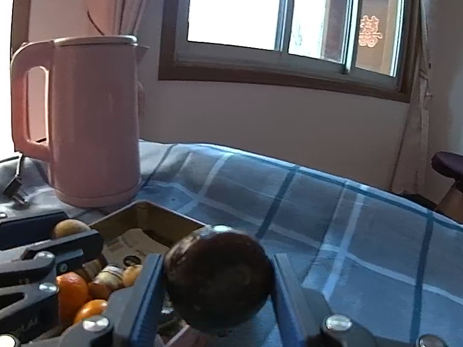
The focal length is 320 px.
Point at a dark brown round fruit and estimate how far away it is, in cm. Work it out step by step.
Pixel: (219, 273)
Opposite edges: (173, 303), (264, 251)
Span in the image = √((264 − 173)² + (303 − 251)²) = 105 px
Real span ≈ 3.8 cm
Depth = focal length × real span / span in the image = 320 × 3.8 / 105 = 11.6 cm
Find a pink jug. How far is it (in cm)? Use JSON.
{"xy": [91, 148], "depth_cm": 40.3}
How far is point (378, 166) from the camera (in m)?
2.132
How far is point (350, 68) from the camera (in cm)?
172.9
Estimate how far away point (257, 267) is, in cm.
10.9
